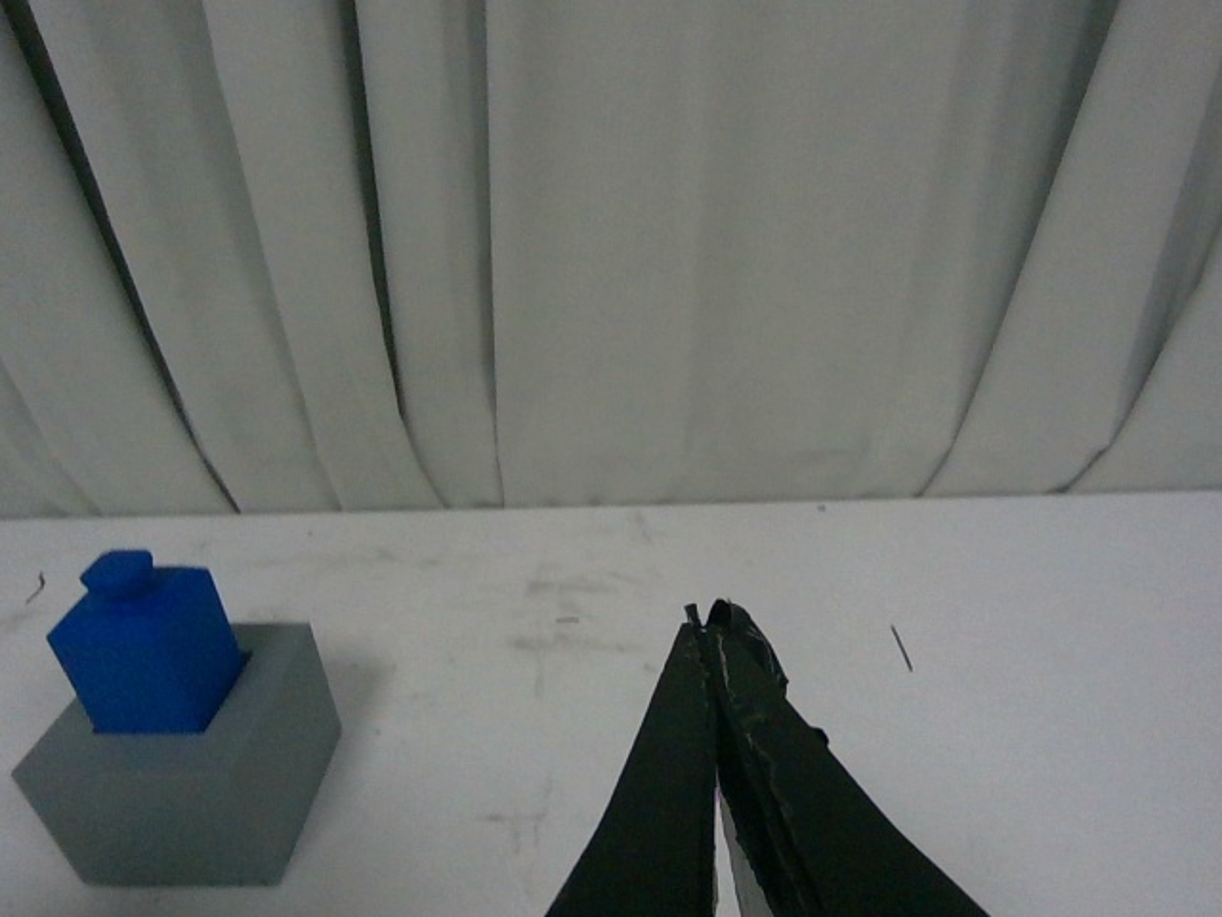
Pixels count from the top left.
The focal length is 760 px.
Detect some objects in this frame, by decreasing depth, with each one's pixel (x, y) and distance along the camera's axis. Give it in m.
1. white curtain: [256, 255]; 0.477 m
2. gray box: [228, 803]; 0.312 m
3. blue block: [147, 648]; 0.296 m

